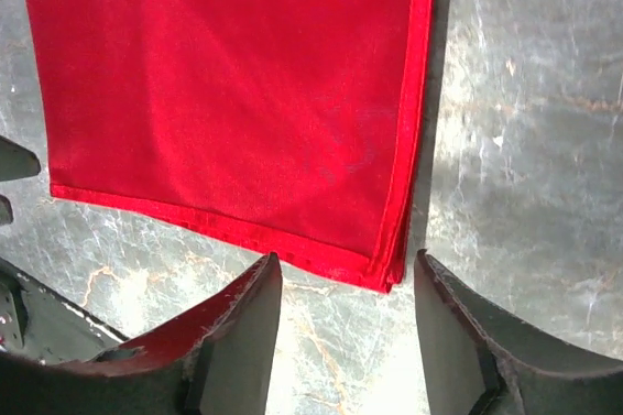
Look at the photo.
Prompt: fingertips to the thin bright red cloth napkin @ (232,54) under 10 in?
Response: Yes.

